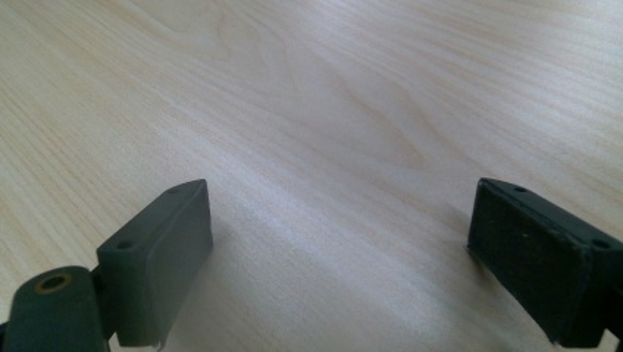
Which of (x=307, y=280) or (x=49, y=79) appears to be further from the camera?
(x=49, y=79)

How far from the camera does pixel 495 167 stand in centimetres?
11.4

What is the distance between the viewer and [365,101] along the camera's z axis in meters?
0.13

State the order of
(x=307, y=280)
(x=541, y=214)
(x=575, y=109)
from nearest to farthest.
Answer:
1. (x=541, y=214)
2. (x=307, y=280)
3. (x=575, y=109)

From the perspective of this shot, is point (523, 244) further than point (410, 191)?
No

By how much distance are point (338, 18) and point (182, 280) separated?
5.43 inches

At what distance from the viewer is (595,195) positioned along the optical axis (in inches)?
4.26

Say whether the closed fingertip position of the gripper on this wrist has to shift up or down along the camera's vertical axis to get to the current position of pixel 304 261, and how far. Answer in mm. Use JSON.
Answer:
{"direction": "down", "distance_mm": 20}

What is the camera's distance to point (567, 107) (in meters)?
0.13

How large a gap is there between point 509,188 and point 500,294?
0.04 metres

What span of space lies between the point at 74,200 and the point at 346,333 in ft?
0.33

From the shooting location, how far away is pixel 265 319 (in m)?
0.09

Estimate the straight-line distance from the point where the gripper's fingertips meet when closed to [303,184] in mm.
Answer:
12

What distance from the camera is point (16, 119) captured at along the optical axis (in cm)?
12.9

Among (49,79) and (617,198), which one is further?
(49,79)

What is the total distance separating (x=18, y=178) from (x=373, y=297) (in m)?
0.13

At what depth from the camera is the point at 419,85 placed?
13.3 cm

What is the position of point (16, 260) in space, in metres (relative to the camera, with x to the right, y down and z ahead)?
(-0.094, 0.027, 0.101)

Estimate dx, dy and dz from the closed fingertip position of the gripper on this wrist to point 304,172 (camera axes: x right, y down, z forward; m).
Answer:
(-0.011, -0.008, 0.002)

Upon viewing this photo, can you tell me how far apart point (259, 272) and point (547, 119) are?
12.3cm

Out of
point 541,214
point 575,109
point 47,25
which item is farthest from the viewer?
point 47,25

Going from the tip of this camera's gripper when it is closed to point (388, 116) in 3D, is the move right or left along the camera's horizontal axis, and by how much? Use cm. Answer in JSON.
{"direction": "right", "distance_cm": 2.2}

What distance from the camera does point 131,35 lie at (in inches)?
5.98

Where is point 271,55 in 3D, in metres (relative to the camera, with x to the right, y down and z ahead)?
(-0.018, -0.054, 0.143)

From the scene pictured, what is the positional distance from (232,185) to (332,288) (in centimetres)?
4.9

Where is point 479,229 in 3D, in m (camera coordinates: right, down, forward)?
(0.048, 0.015, 0.091)

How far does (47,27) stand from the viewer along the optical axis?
0.16 m
